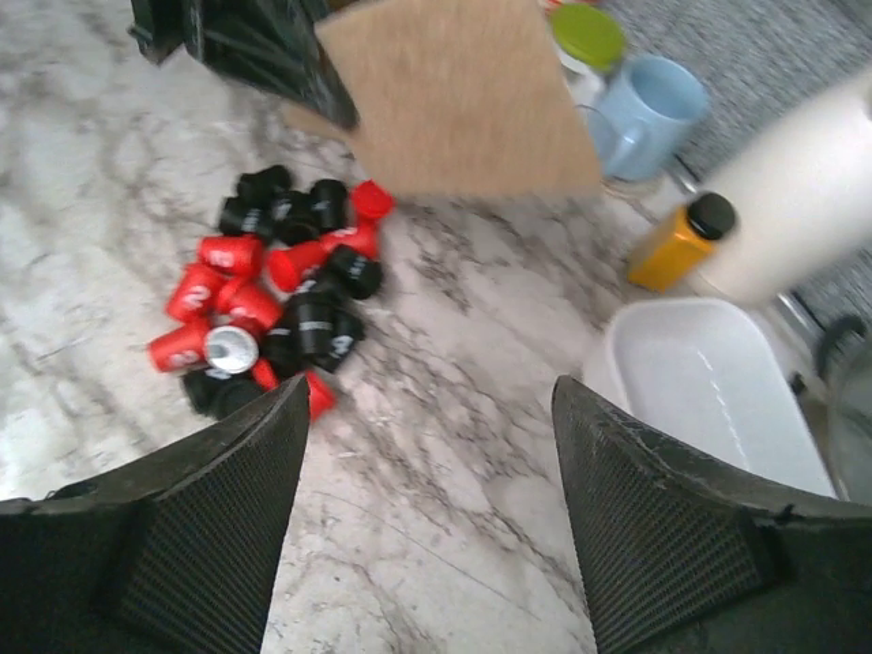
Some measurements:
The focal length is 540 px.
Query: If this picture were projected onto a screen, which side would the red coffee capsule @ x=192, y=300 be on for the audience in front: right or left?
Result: left
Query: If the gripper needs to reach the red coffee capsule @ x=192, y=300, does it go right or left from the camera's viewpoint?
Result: left
